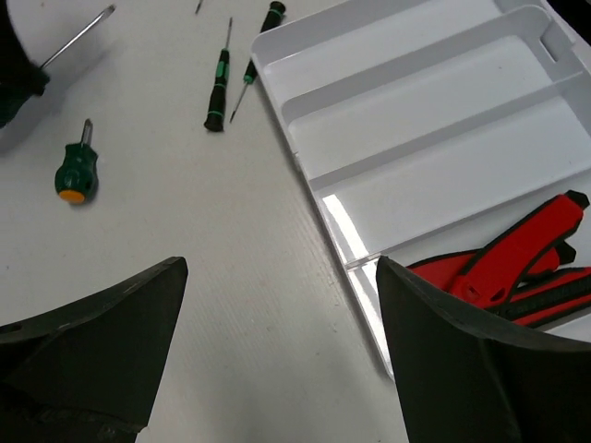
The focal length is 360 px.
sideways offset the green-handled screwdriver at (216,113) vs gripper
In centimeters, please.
Probably 7.6 cm to the left.
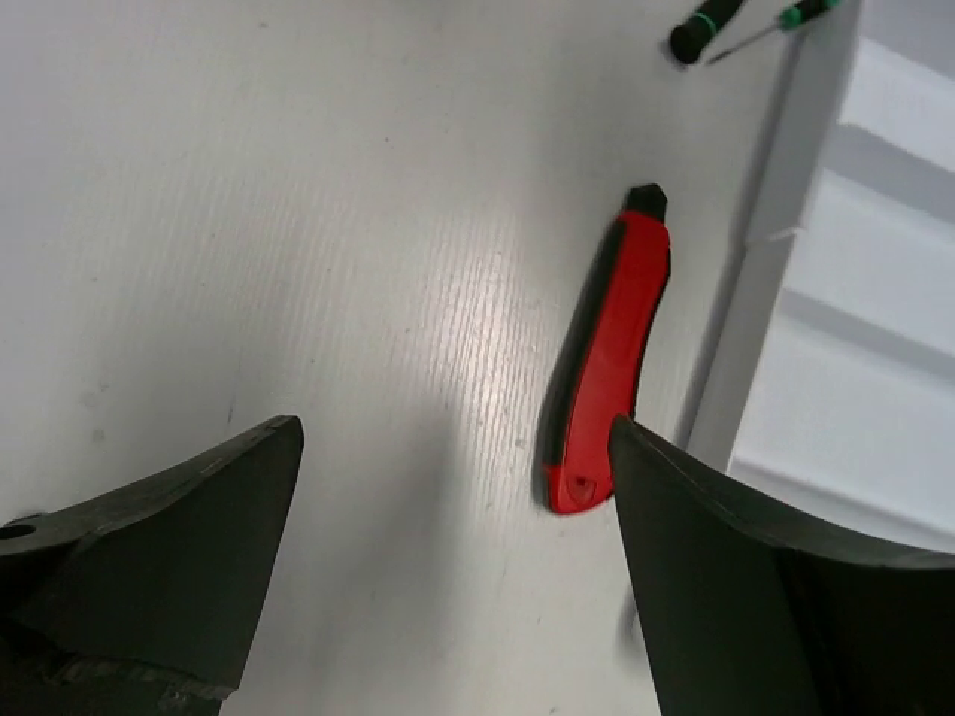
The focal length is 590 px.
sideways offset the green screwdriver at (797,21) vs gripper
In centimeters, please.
Probably 16.8 cm to the right.
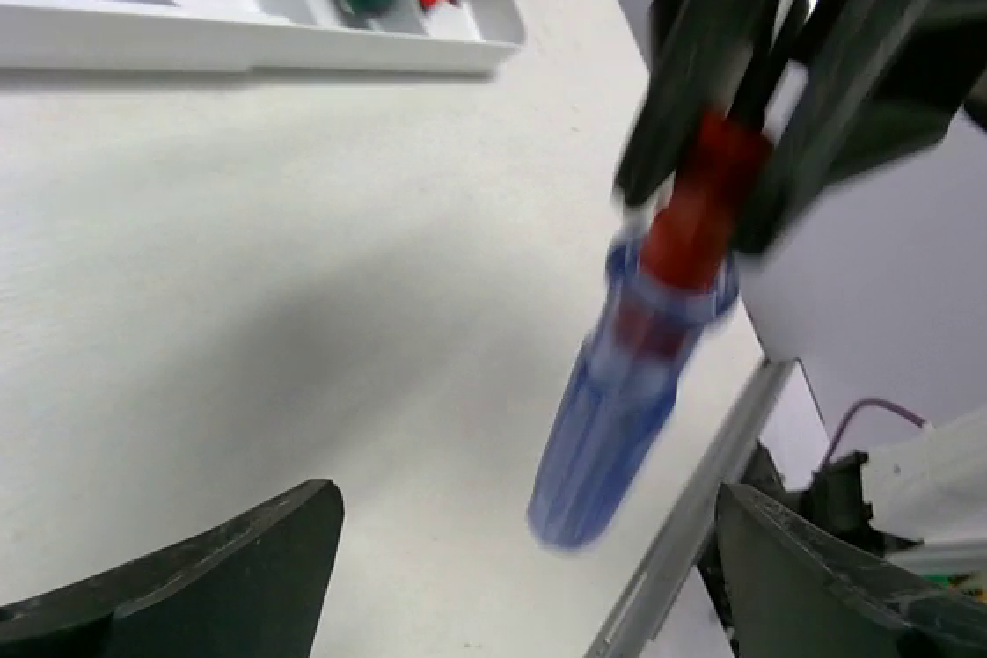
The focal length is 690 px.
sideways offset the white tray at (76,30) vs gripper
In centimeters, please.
Probably 16.6 cm to the left.
